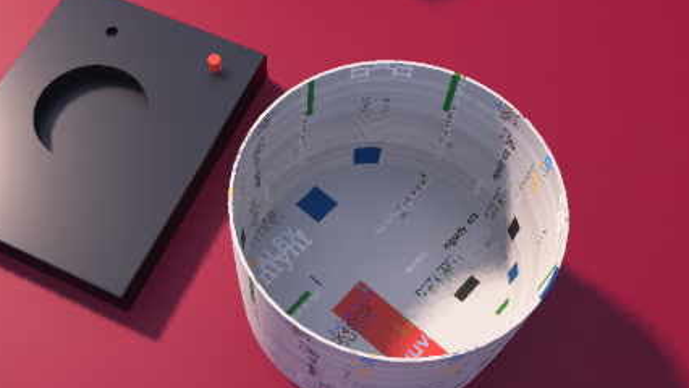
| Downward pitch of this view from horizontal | 62 deg |
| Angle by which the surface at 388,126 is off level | 89 deg |
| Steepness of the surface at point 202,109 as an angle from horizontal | 0 deg |
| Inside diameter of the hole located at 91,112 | 5cm |
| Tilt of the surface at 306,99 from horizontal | 90 deg |
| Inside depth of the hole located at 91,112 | 1cm |
